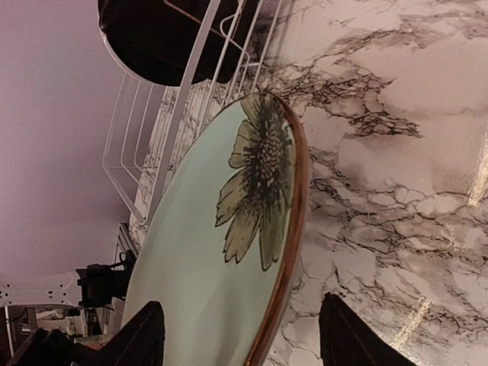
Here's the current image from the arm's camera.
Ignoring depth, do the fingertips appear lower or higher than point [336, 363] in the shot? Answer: higher
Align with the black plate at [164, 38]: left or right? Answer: left
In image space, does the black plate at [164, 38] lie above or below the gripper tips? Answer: above
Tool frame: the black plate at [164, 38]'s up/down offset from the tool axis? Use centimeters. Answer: up: 11.5 cm
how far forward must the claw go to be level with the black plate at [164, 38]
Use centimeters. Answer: 20.8 cm
